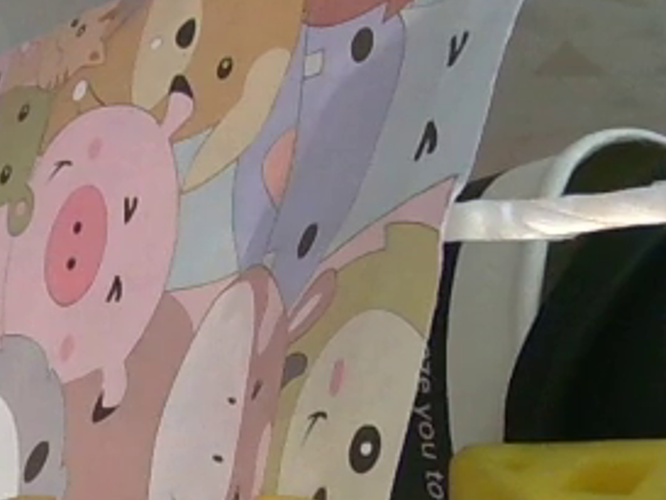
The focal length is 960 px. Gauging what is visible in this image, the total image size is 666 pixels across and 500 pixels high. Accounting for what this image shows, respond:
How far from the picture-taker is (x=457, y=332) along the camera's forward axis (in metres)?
0.16

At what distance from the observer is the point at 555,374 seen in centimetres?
14.4

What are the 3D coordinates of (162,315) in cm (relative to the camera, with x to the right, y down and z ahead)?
(-2.9, 1.1, 16.2)

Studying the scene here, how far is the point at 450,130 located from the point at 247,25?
0.183 ft

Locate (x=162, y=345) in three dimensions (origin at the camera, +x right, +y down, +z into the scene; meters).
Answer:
(-0.029, 0.016, 0.159)

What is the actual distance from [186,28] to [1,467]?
9.4 centimetres

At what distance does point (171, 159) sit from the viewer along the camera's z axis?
0.17m

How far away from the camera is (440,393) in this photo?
6.29 inches

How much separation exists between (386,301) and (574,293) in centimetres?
3.5

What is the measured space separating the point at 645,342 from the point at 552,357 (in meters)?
0.01

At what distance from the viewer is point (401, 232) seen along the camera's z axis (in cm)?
12.5

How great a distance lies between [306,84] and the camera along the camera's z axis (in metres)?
0.15

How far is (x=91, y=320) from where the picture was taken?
0.18m

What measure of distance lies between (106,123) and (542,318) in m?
0.10

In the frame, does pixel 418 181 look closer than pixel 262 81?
Yes

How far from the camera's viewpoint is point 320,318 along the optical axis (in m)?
0.13

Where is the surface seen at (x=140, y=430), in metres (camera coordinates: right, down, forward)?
(-0.032, 0.030, 0.157)

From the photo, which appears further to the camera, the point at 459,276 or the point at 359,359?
the point at 459,276

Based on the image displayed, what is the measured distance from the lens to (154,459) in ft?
0.50

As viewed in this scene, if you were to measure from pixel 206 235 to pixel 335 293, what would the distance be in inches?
1.44
